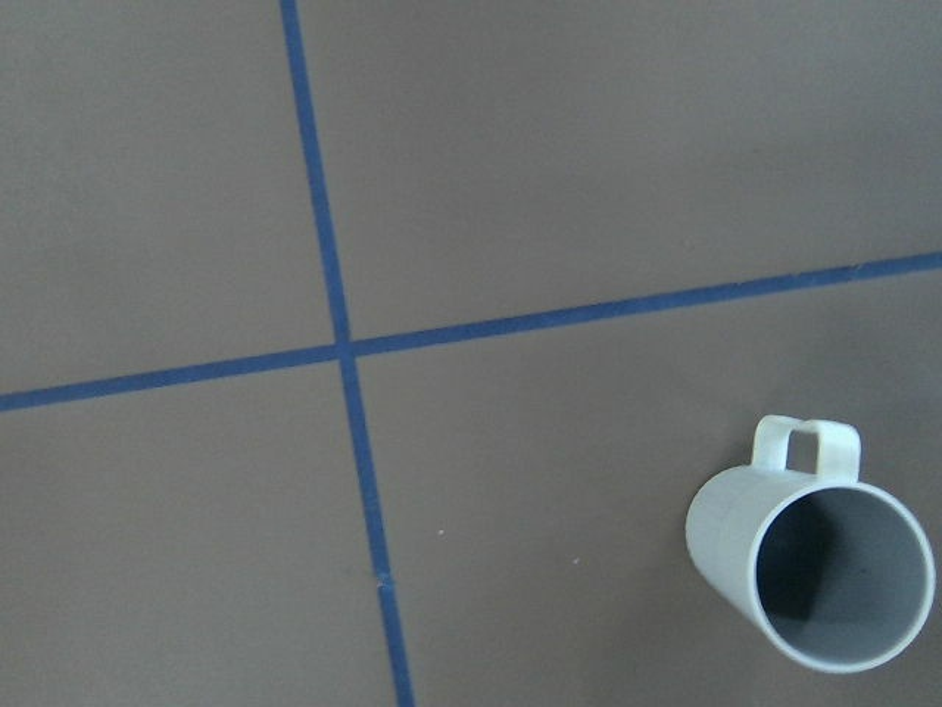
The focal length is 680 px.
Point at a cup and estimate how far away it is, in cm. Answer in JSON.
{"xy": [797, 523], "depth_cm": 38.2}
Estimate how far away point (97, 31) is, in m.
0.408
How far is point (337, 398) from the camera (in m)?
0.392
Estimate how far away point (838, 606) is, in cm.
35.0
